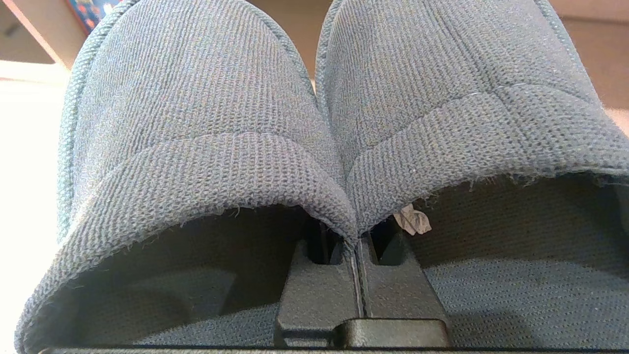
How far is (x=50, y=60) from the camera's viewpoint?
0.778 meters

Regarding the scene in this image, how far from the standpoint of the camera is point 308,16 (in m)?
0.866
